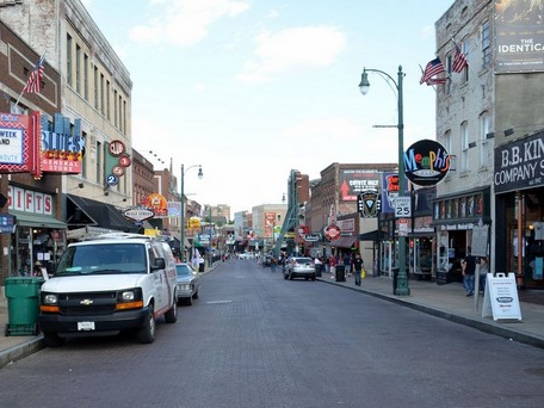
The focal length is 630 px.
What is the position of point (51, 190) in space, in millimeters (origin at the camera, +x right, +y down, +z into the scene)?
(-8670, -539, 24794)

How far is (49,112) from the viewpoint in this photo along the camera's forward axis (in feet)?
81.4

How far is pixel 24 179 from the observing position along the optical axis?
21.8 metres

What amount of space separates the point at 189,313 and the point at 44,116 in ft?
34.6

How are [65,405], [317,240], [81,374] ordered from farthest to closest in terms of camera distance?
[317,240] → [81,374] → [65,405]

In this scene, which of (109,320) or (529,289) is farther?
(529,289)

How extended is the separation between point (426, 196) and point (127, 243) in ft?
78.3

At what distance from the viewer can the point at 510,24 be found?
2382 centimetres

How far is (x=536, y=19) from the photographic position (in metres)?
23.7

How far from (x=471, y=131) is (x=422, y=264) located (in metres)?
8.69

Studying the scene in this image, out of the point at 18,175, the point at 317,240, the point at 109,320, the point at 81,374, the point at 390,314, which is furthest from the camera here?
the point at 317,240

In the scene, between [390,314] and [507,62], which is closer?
[390,314]

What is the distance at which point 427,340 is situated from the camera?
1233 cm

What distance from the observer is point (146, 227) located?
136 ft

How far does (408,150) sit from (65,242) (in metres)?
14.7

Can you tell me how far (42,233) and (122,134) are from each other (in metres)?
15.0

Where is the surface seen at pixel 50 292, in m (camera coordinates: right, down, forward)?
(-3.84, 1.54, 10.91)

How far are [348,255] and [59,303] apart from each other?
36.3 meters

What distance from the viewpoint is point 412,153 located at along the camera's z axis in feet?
77.8

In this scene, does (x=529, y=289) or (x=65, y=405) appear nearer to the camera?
(x=65, y=405)

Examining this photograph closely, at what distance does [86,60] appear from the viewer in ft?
102

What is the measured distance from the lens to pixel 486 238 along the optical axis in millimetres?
16465

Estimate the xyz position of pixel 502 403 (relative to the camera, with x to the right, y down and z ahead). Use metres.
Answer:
(2.65, 2.29, 7.25)
